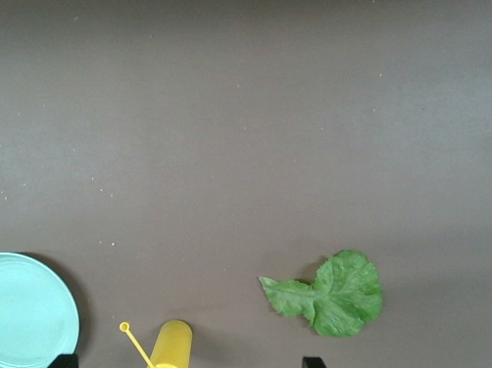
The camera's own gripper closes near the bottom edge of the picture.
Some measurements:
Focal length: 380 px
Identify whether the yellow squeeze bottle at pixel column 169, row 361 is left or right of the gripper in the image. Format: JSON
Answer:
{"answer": "left"}
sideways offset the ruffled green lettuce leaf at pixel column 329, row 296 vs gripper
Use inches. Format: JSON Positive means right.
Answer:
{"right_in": 6.6}
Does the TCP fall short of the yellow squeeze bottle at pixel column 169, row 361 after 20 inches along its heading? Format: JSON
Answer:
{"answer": false}
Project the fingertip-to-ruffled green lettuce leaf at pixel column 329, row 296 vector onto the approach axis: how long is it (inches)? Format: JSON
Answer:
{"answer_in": 13.8}
